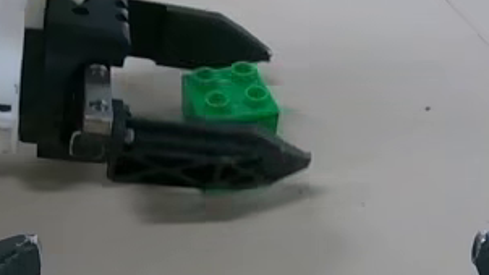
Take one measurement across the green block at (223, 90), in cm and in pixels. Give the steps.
Real size ≈ 3.6 cm
Endpoints: (184, 85), (272, 98)
Size in pixels = √((272 - 184)² + (98 - 85)²) = 89 px
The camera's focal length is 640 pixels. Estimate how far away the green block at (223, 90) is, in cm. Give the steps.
Distance from the camera = focal length × real size / size in pixels = 640 × 3.6 / 89 = 25.9 cm
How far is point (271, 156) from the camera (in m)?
0.23
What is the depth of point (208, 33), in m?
0.28
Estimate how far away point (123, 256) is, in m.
0.23
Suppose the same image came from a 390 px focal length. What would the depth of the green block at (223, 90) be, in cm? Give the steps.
Distance from the camera = focal length × real size / size in pixels = 390 × 3.6 / 89 = 15.8 cm
